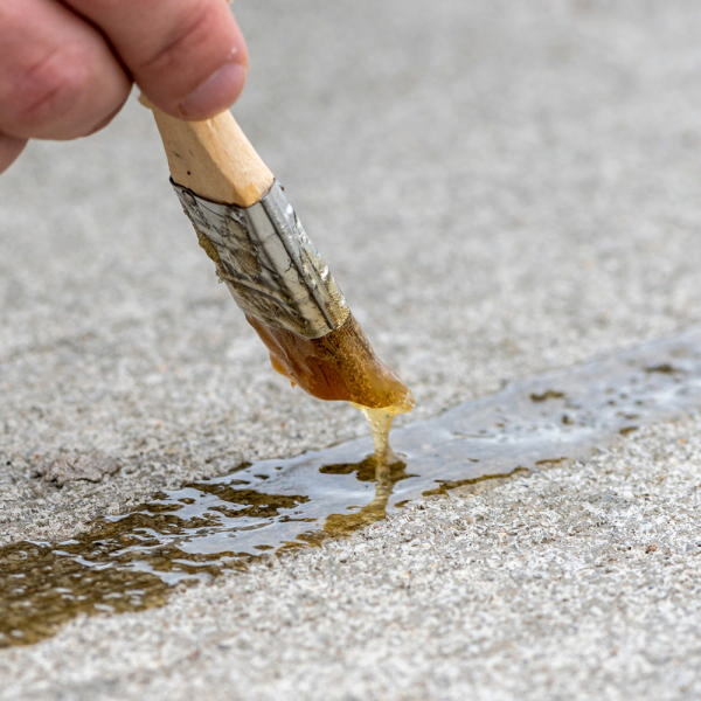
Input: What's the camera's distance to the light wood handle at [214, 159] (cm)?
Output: 24.7 cm
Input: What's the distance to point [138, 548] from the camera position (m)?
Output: 0.273 m
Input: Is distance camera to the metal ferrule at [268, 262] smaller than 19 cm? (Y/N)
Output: N
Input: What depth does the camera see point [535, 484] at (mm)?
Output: 296 mm
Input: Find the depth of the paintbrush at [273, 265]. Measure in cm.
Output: 25.6 cm
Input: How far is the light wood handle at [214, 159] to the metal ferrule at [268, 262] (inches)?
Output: 0.8 in
